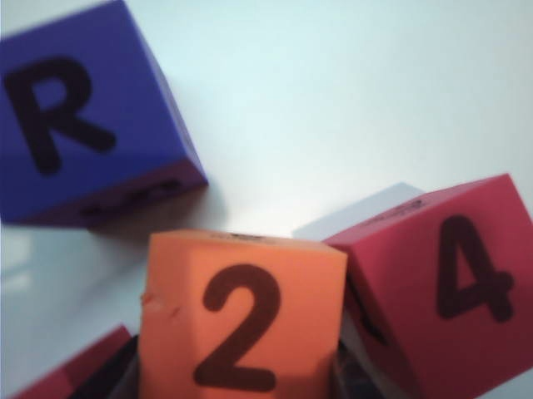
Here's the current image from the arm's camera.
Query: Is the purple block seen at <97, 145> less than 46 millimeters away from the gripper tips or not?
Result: no
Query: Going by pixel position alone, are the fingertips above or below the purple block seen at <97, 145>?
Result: below
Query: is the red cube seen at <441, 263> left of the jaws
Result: no
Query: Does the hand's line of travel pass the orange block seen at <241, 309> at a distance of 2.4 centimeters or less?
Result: yes
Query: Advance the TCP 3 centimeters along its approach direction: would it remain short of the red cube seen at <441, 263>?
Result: no
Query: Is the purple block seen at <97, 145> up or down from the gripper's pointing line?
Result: up
